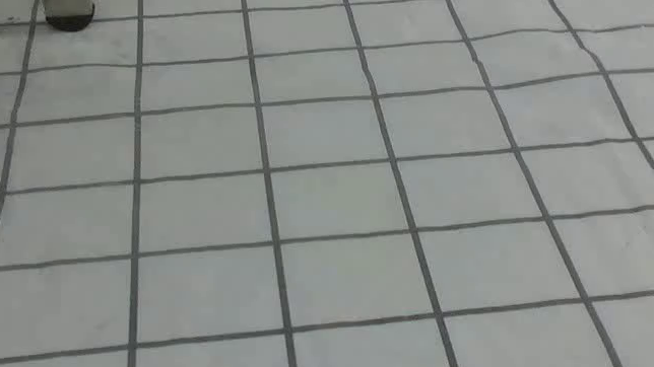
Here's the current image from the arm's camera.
From the camera's viewpoint, the farther of the spot at pixel (568, 307) and the spot at pixel (52, 58) is the spot at pixel (52, 58).
From the lens, the spot at pixel (319, 258) is about 28.4 cm away.
The depth at the spot at pixel (216, 365) is 25.2 cm.
The camera is separated from the spot at pixel (165, 324) by 26.3 cm.
Comparing how far the spot at pixel (637, 192) and the spot at pixel (235, 46) are from the camera, the nearer is the spot at pixel (637, 192).
As the crow flies, the spot at pixel (319, 258) to the spot at pixel (637, 192) is 10.8 cm.
The vector from the spot at pixel (52, 58) to the spot at pixel (216, 365) has a length of 17.6 cm.
Straight-line distance, the spot at pixel (235, 46) to the spot at pixel (165, 324): 15.0 cm.
